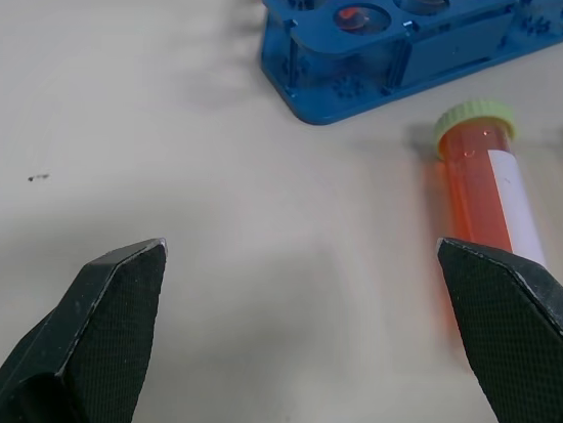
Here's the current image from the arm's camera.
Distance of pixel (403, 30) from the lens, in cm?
19.3 cm

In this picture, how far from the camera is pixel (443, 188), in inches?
7.5 in

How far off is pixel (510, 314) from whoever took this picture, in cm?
7.3 cm

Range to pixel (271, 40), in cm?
24.1 cm

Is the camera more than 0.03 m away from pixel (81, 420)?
Yes

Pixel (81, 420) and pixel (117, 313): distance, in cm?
1.8 cm

